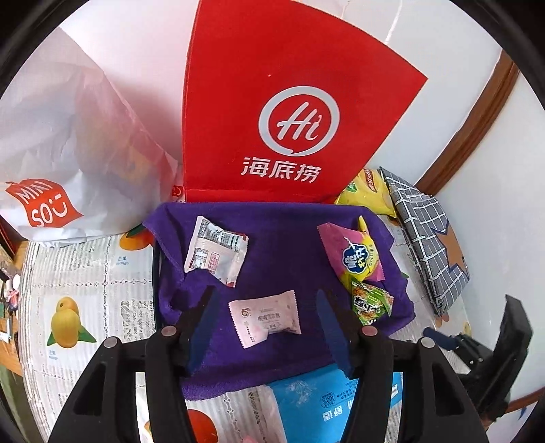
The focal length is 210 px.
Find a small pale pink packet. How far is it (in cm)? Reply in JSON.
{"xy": [264, 319], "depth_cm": 20.7}
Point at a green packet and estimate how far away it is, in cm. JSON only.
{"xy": [370, 302], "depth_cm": 22.3}
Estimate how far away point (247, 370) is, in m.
0.181
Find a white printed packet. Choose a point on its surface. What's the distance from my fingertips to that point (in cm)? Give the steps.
Where the fingertips would meet: at (268, 291), depth ~ 13.1 cm
White printed packet: at (216, 250), depth ~ 22.6 cm
Forward = object depth - fingertip depth = 22.6 - 13.1 = 9.5 cm
Right of the fingertips ~ -5.7 cm
Down from the fingertips ~ -1.9 cm
Distance = sqrt(forward**2 + right**2 + down**2) = sqrt(9.5**2 + (-5.7)**2 + (-1.9)**2) = 11.2 cm
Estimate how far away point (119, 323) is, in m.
0.173
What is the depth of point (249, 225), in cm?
27.9
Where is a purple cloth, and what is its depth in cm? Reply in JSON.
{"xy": [283, 239], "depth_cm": 28.9}
